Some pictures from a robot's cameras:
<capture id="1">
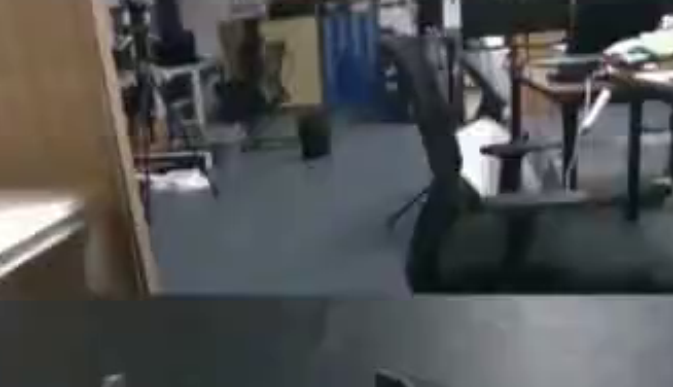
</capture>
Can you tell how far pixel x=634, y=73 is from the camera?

2.06 m.

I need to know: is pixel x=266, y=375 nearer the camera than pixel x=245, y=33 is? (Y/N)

Y.

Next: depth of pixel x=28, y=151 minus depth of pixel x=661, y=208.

-1.90 m.

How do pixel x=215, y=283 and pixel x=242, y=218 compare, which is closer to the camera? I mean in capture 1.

Pixel x=215, y=283.

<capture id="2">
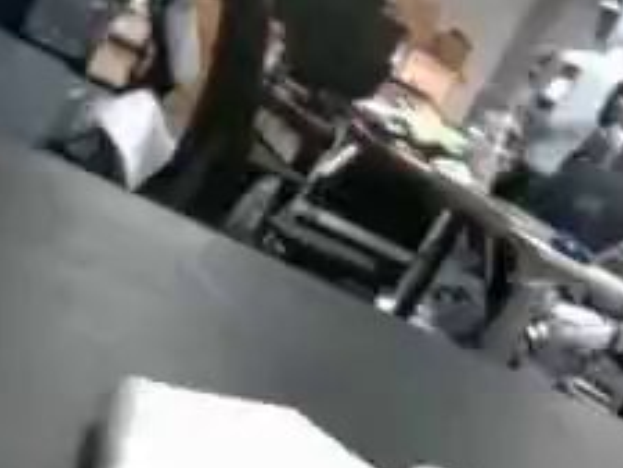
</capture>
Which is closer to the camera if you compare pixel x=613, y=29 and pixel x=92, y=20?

Pixel x=613, y=29.

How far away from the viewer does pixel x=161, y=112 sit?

3.94 m.

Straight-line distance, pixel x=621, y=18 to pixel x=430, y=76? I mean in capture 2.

3.28 m.

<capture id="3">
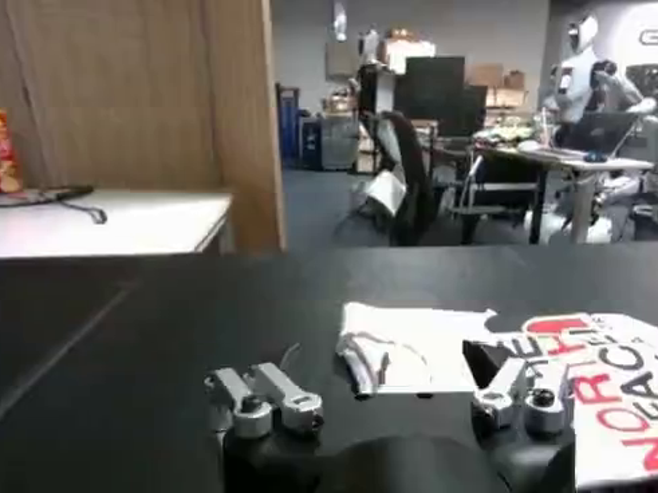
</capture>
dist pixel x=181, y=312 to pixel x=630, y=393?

0.46 m.

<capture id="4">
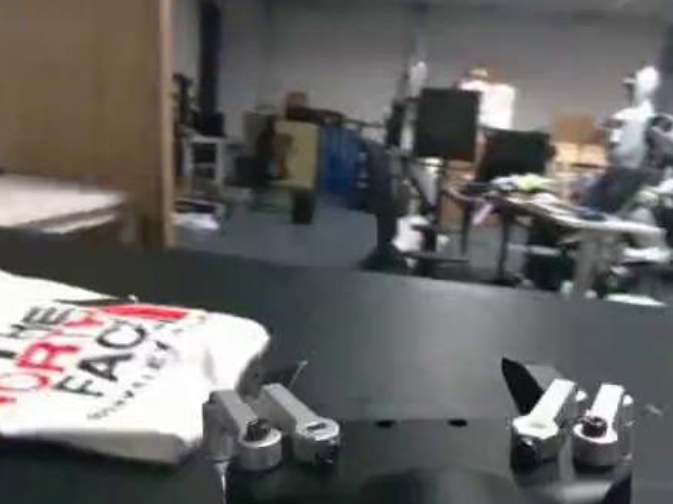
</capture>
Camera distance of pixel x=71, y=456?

0.31 m.

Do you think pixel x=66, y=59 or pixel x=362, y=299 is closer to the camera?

Pixel x=362, y=299.

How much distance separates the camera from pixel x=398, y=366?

0.44 m.

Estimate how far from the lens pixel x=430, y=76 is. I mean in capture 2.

6.38 m.

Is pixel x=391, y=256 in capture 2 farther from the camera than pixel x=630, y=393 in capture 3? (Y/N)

Y.

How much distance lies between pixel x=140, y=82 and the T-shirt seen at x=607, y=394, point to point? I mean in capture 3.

1.44 m.

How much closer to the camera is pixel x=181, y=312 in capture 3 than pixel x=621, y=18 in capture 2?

2.60 m.

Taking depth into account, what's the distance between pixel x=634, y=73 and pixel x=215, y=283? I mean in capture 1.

1.84 m.

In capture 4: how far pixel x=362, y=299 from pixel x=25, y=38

1.51 m.

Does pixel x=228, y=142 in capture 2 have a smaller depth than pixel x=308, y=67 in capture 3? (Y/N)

Y.

